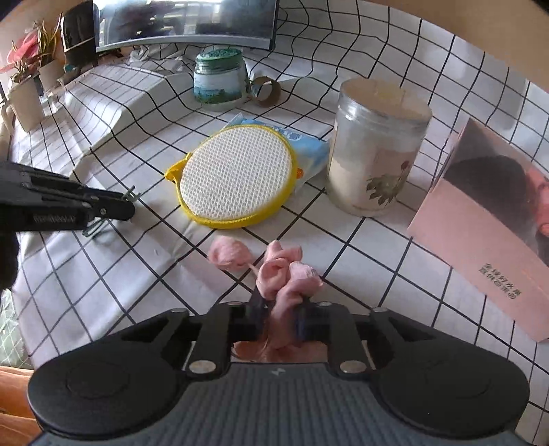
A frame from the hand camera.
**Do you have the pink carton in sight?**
Yes

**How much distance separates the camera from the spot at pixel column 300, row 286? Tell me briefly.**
Looks like 11.5 cm.

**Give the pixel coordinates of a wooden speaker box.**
I can't answer that: there isn't a wooden speaker box in the photo.

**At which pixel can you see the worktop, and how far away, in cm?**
column 394, row 61, 26.7 cm

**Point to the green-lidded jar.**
column 219, row 79

